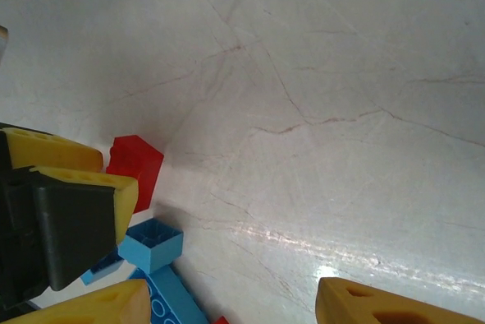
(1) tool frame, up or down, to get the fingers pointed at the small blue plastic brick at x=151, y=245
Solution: down
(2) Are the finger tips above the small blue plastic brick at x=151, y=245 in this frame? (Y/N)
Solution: N
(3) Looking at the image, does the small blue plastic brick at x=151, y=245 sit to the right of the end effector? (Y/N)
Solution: N
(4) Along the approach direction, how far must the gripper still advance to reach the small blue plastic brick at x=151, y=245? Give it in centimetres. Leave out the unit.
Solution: 11.4
